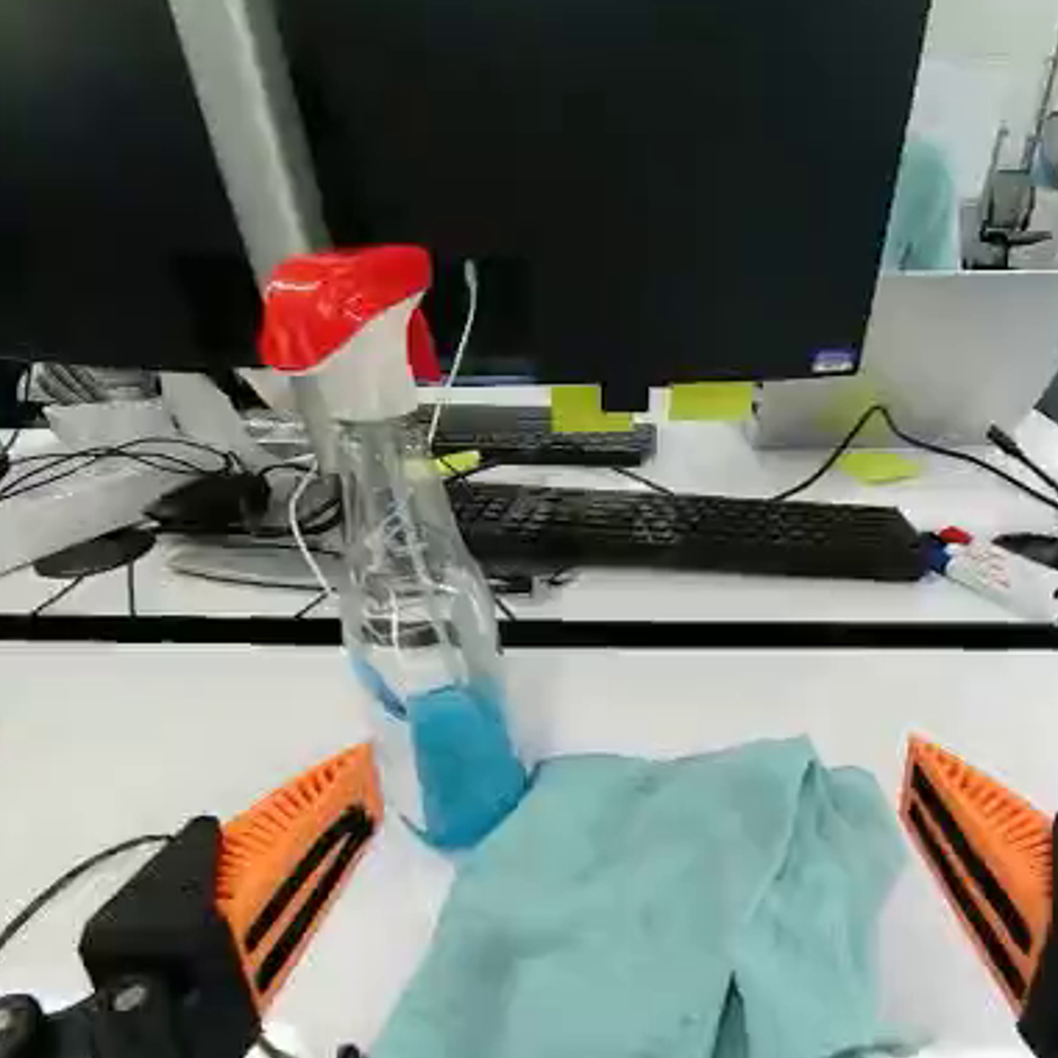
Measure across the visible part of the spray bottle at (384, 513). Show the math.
Real size ≈ 25.9 cm
Opposite edges: (335, 253), (447, 847)
Apparent size = sqrt((447 - 335)^2 + (847 - 253)^2) = 604 px
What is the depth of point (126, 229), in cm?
43.4
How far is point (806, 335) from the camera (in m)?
0.538
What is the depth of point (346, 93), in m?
0.400
